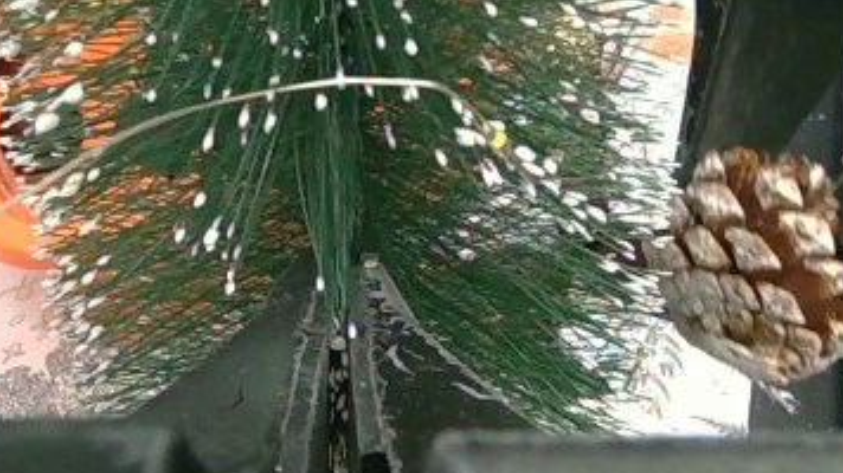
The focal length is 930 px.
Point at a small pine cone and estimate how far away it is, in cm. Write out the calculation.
Pixel: (758, 292)
Opposite edges: (708, 153), (805, 377)
Apparent size = √((805 - 708)² + (377 - 153)²) = 244 px
Actual size ≈ 4.4 cm
Distance = focal length · actual size / apparent size = 930 · 4.4 / 244 = 16.8 cm
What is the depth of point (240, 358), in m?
0.10
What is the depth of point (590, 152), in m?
0.14
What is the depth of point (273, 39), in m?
0.12
